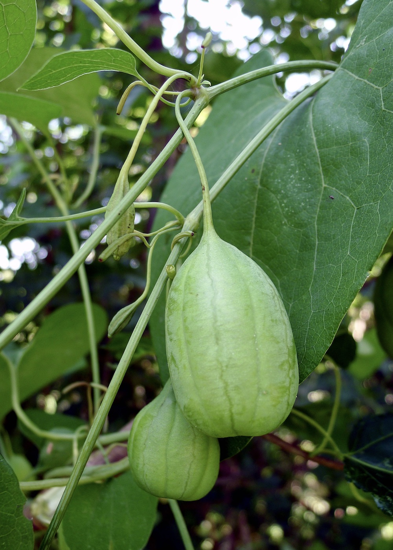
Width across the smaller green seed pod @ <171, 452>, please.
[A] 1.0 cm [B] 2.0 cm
B
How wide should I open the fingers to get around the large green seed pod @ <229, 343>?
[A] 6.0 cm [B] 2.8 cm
B
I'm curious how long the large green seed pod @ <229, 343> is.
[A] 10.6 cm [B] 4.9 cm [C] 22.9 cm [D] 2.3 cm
B
